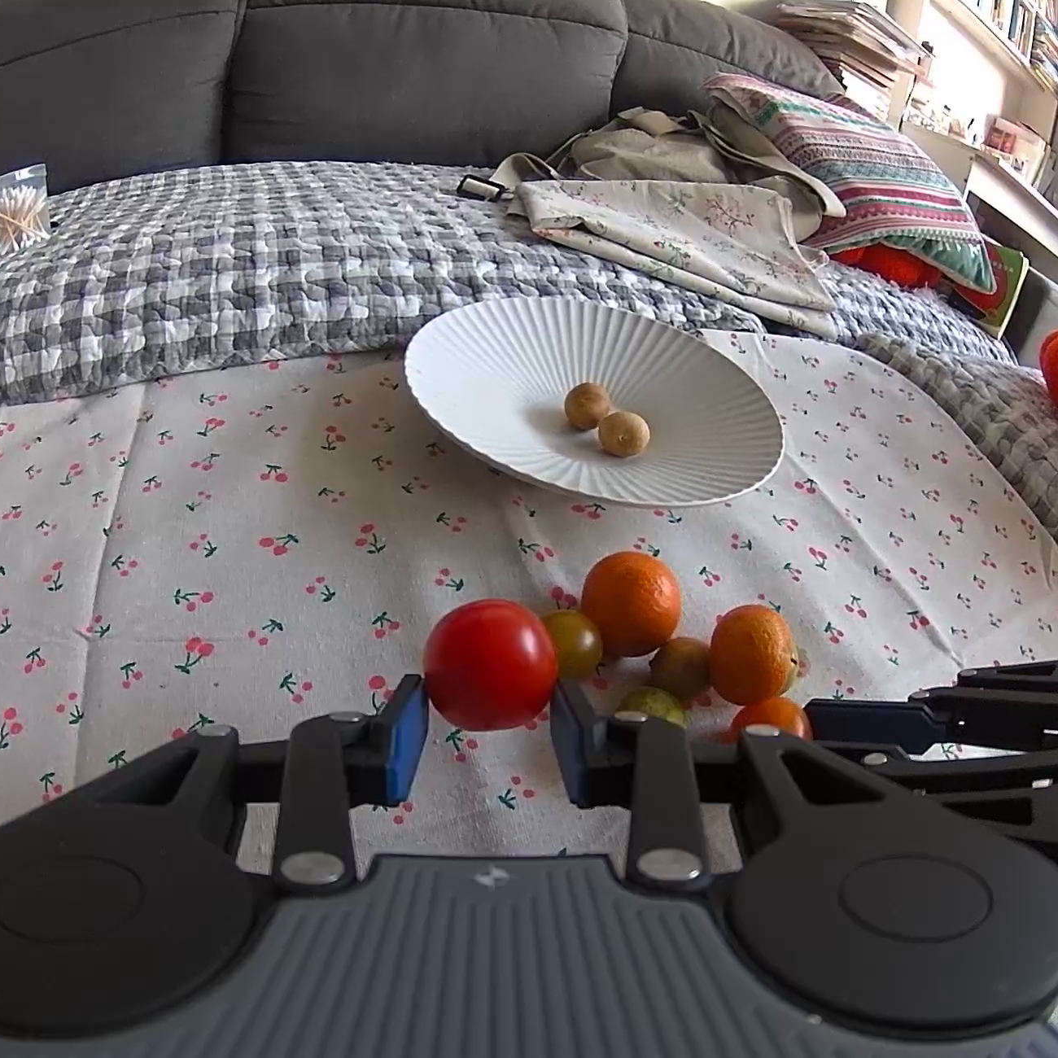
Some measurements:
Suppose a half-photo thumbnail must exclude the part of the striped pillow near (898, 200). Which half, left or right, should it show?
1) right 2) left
2

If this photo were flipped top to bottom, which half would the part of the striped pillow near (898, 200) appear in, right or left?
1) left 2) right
2

